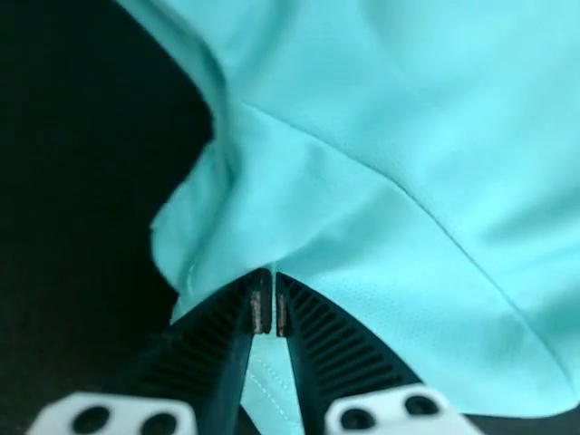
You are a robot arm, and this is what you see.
Seen from the camera, the spot at pixel [30, 133] lies at a depth of 0.124 m.
By my estimate, the spot at pixel [341, 265] is 0.135 m from the camera.
From the viewpoint of this photo, the spot at pixel [430, 93] is 0.124 m away.
The z-distance from the camera to the spot at pixel [275, 352] is 0.141 m.
From the camera's viewpoint, the farther of the spot at pixel [185, 323] and the spot at pixel [366, 398] is the spot at pixel [185, 323].
